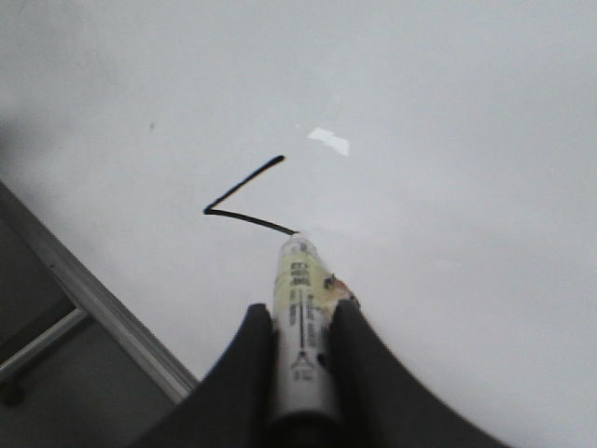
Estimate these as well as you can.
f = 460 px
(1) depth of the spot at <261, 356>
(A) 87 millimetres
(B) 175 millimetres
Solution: A
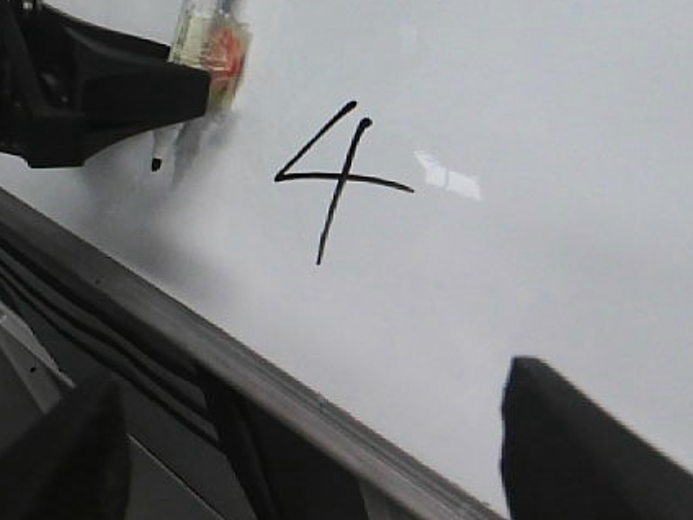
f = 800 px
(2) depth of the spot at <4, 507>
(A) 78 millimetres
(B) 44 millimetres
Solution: A
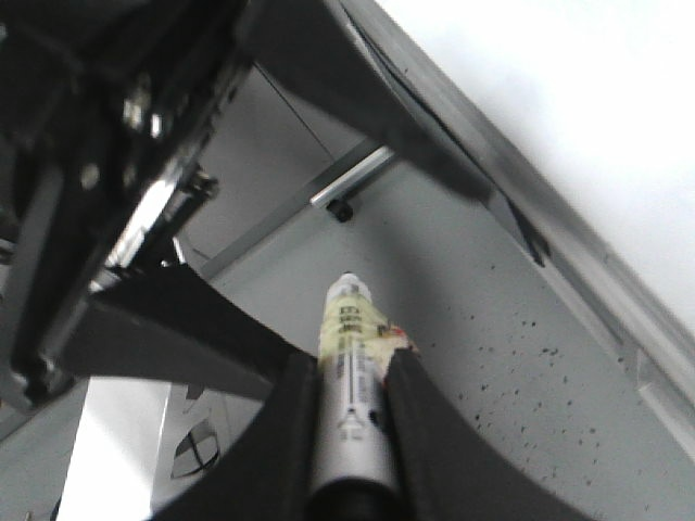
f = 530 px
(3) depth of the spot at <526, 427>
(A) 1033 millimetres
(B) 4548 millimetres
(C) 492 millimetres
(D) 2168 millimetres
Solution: A
